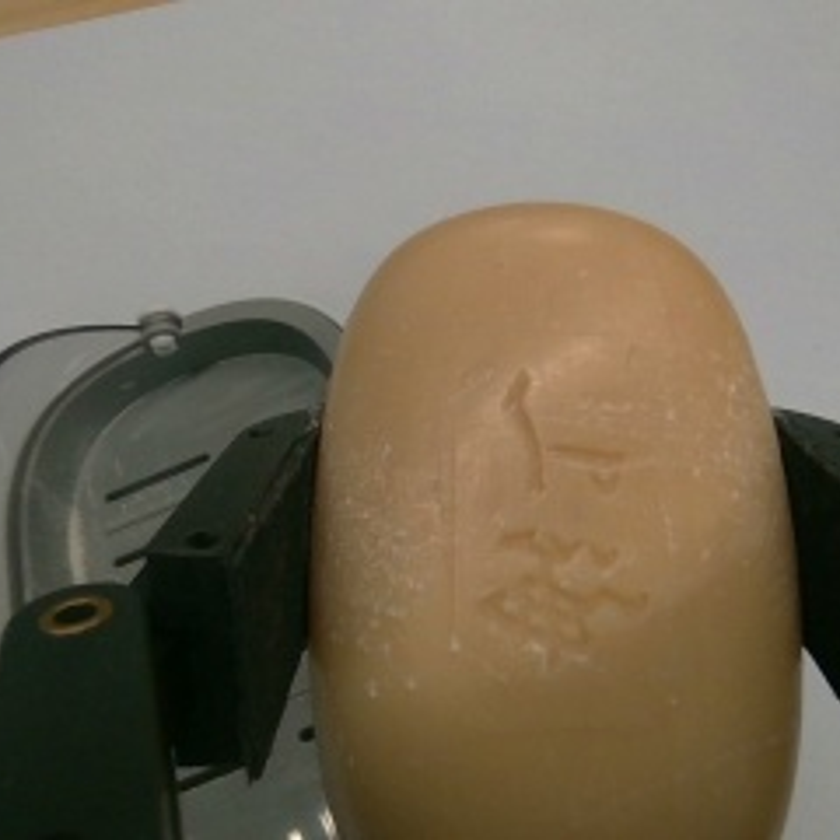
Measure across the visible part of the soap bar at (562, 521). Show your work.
True size ≈ 5.2 cm
Opposite edges: (316, 521), (789, 521)
Size in the image = 789 − 316 = 473 px
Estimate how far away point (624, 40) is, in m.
0.328
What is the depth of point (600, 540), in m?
0.074
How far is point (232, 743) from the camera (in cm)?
7.0
